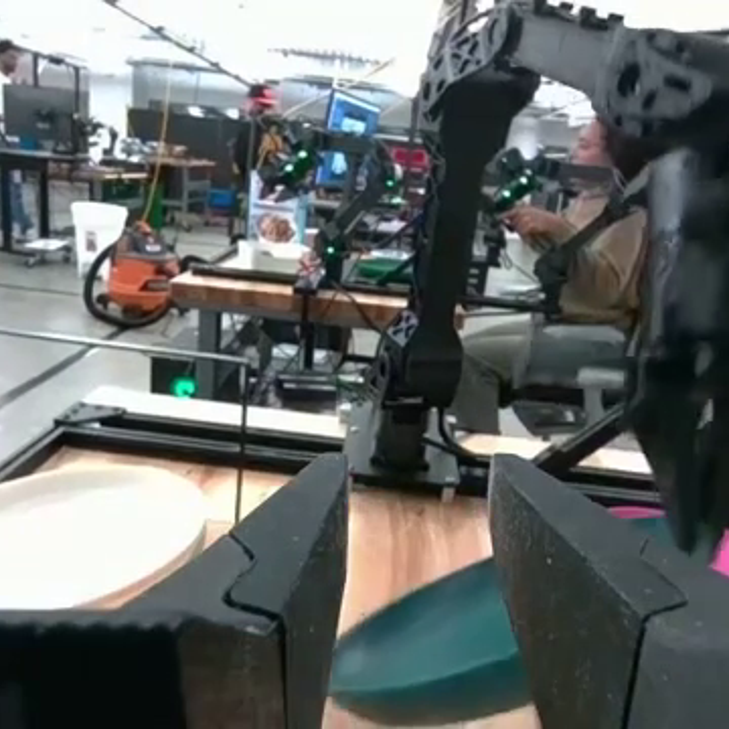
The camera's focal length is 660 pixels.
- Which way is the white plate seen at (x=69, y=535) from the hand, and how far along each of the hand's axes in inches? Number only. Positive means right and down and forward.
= (-8.0, +7.4, +10.2)
